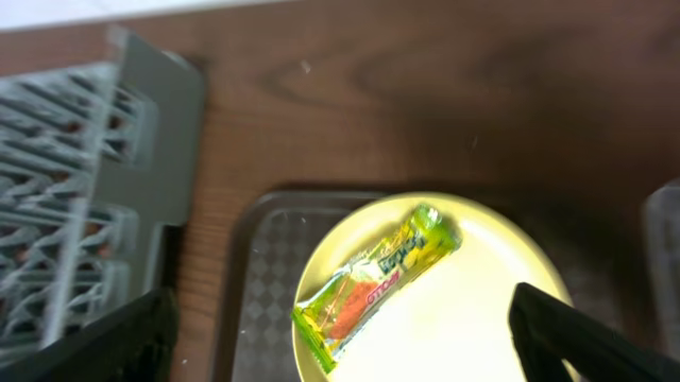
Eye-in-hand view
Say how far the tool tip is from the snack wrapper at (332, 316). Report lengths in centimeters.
17.3
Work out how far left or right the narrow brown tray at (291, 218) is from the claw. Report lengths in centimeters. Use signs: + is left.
4.0
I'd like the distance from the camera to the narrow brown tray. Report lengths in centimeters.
30.0
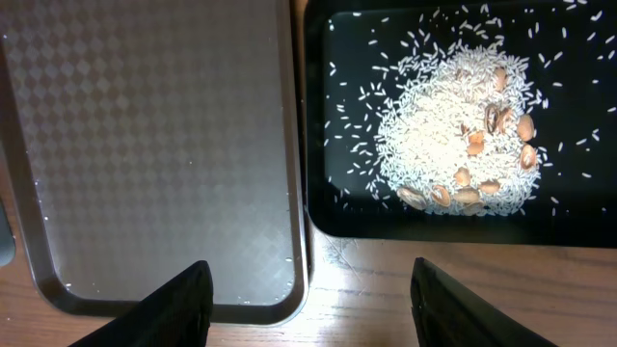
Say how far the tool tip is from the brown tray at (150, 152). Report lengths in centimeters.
25.7
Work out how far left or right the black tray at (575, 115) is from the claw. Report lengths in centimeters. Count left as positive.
-20.6
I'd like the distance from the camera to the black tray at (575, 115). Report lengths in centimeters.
23.8
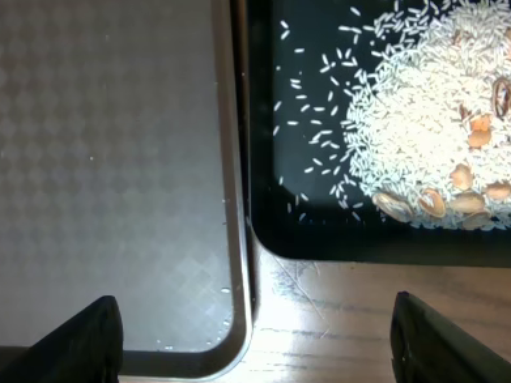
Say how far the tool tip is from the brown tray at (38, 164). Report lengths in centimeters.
25.7
